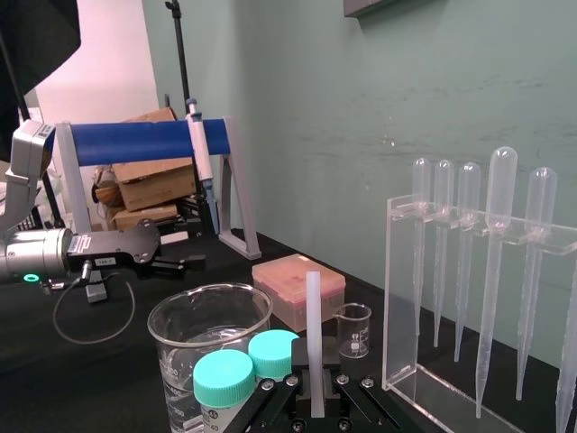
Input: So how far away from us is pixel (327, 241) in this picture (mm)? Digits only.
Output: 1104
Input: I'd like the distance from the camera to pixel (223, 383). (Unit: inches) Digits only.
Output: 7.5
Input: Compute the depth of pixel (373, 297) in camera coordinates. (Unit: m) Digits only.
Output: 0.526
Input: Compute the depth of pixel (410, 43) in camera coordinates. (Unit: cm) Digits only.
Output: 72.6
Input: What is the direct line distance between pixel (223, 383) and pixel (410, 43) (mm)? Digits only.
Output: 757
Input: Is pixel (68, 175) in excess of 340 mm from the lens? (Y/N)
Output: Y.
